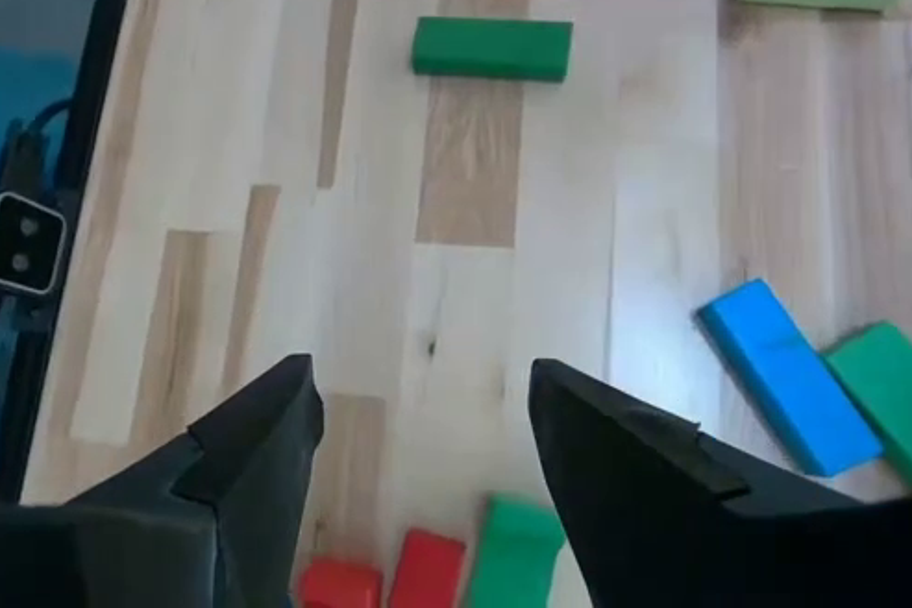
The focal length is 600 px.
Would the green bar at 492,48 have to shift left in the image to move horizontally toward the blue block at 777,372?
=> no
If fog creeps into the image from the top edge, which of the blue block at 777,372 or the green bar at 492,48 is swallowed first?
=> the green bar
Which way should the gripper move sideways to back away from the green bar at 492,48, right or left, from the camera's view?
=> left
